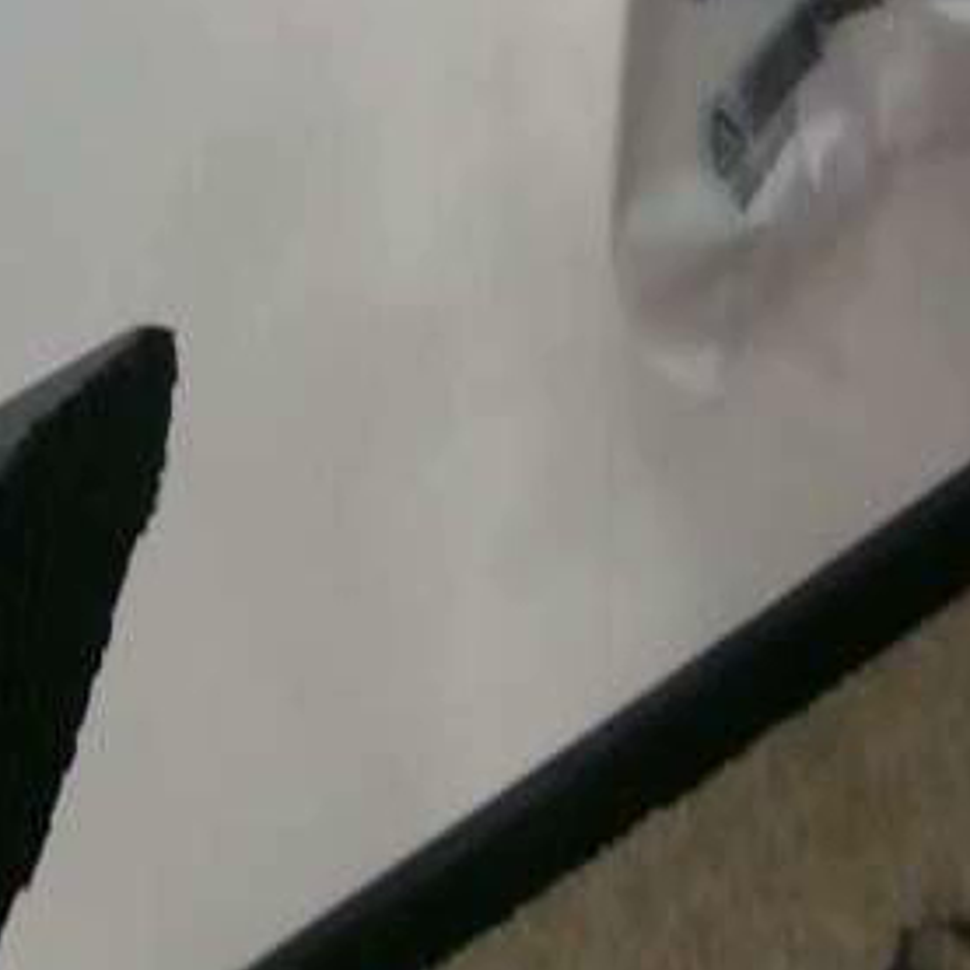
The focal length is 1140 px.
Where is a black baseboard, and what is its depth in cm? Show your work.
Location: (810, 674)
Edges: (503, 797), (559, 877)
Apparent span = sqrt((559 - 503)^2 + (877 - 797)^2) = 98 px
Real span: about 4.6 cm
Depth = focal length * real span / apparent span = 1140 * 4.6 / 98 = 53.5 cm
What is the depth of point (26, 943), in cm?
43.9
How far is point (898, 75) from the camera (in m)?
0.426
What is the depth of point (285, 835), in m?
0.466
